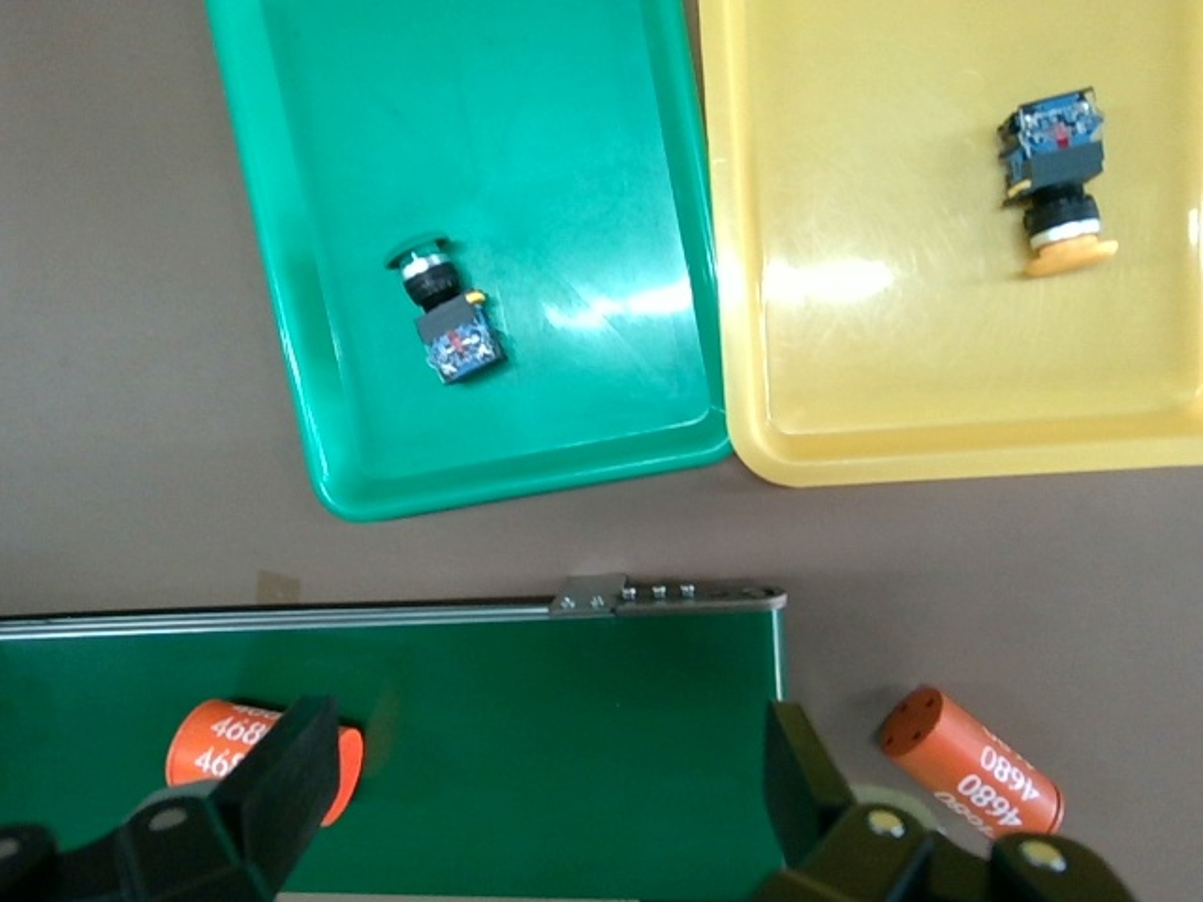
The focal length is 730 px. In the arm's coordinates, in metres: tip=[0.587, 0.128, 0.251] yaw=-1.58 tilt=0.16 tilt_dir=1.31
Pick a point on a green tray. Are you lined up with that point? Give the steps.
Green tray: pixel (529, 130)
Spot straight below the gripper: (652, 525)
Gap right in the image ≈ -0.066 m
Gap up in the image ≈ 0.220 m
Image right, in the arm's axes = (cos(yaw), sin(yaw)) = (cos(-1.58), sin(-1.58)) = (-0.009, -1.000)
Image up, in the arm's axes = (-sin(yaw), cos(yaw)) = (1.000, -0.009)
Move = gap right × image right + gap up × image up = -0.066 × (-0.009, -1.000) + 0.220 × (1.000, -0.009) = (0.221, 0.064) m
Target = tip + move = (0.587, 0.128) + (0.221, 0.064) = (0.808, 0.192) m
Length of the move = √(0.221² + 0.064²) = 0.230 m
Lined up (within 0.02 m)? 0.230 ≥ 0.02, so no
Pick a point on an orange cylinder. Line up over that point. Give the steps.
Orange cylinder: pixel (984, 780)
Spot straight below the gripper: (652, 525)
Gap right in the image ≈ 0.172 m
Gap up in the image ≈ -0.124 m
Image right, in the arm's axes = (cos(yaw), sin(yaw)) = (cos(-1.58), sin(-1.58)) = (-0.009, -1.000)
Image up, in the arm's axes = (-sin(yaw), cos(yaw)) = (1.000, -0.009)
Move = gap right × image right + gap up × image up = 0.172 × (-0.009, -1.000) + (-0.124) × (1.000, -0.009) = (-0.126, -0.171) m
Target = tip + move = (0.587, 0.128) + (-0.126, -0.171) = (0.461, -0.043) m
Length of the move = √((-0.126)² + (-0.171)²) = 0.212 m
Already lined up (within 0.02 m)? 0.212 ≥ 0.02, so no
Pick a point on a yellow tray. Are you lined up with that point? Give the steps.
Yellow tray: pixel (891, 348)
Spot straight below the gripper: (652, 525)
Gap right in the image ≈ 0.128 m
Gap up in the image ≈ 0.097 m
Image right, in the arm's axes = (cos(yaw), sin(yaw)) = (cos(-1.58), sin(-1.58)) = (-0.009, -1.000)
Image up, in the arm's axes = (-sin(yaw), cos(yaw)) = (1.000, -0.009)
Move = gap right × image right + gap up × image up = 0.128 × (-0.009, -1.000) + 0.097 × (1.000, -0.009) = (0.096, -0.129) m
Target = tip + move = (0.587, 0.128) + (0.096, -0.129) = (0.683, -0.001) m
Length of the move = √(0.096² + (-0.129)²) = 0.161 m
Lined up (within 0.02 m)? 0.161 ≥ 0.02, so no
